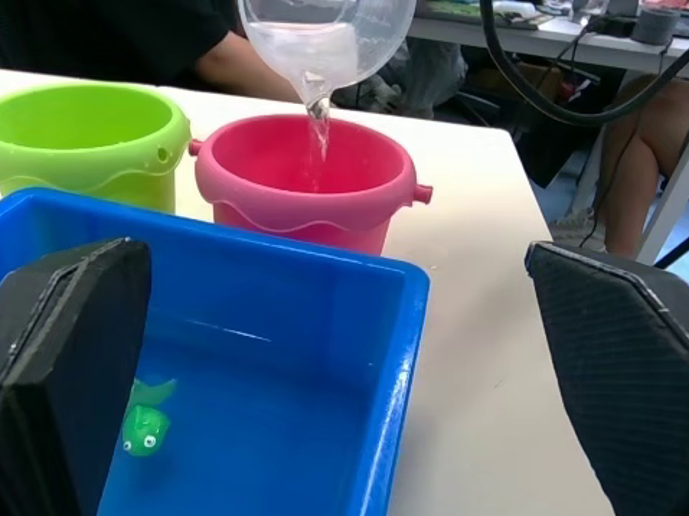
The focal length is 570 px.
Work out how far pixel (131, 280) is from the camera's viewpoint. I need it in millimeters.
I'd estimate 83 mm.

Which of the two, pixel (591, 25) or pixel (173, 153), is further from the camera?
My answer is pixel (591, 25).

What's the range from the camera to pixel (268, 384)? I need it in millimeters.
About 267 mm from the camera.

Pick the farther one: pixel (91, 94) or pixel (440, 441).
Pixel (91, 94) lies farther out.

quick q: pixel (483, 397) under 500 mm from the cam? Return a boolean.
true

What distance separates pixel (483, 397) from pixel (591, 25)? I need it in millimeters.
About 1003 mm, straight-line.

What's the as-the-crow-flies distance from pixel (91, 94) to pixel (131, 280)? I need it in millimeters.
~320 mm

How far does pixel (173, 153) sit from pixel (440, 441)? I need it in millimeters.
roughly 204 mm

